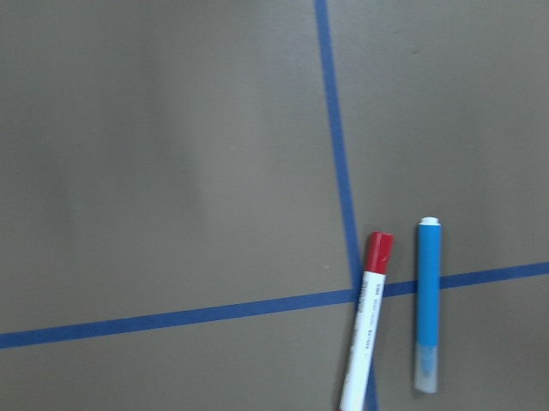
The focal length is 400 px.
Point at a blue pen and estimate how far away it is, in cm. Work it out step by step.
Pixel: (430, 230)
Endpoints: (425, 392), (430, 217)
Size in the image = √((430 − 425)² + (392 − 217)²) = 175 px
Actual size ≈ 13.4 cm
Distance from the camera = focal length × actual size ÷ size in the image = 400 × 13.4 ÷ 175 = 30.6 cm
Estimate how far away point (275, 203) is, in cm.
29.8
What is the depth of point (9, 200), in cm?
26.9
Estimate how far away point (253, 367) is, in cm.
29.2
